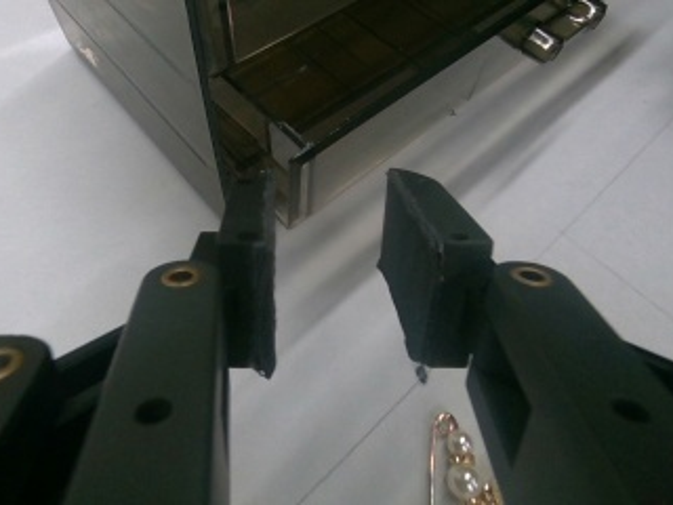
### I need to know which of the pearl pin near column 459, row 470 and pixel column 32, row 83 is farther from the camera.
pixel column 32, row 83

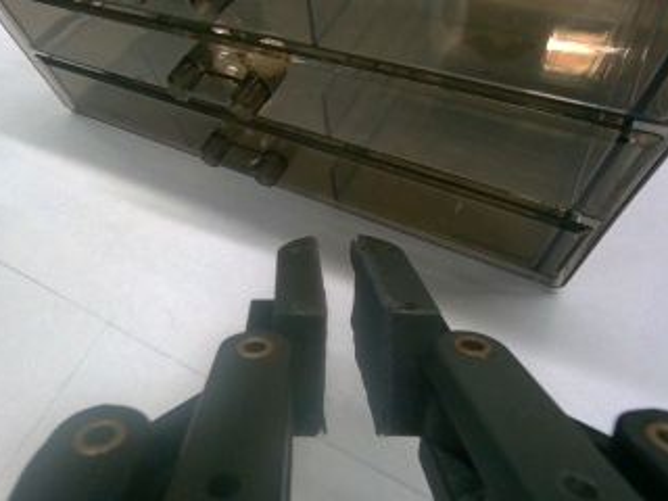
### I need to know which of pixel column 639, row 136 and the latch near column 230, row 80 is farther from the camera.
the latch near column 230, row 80

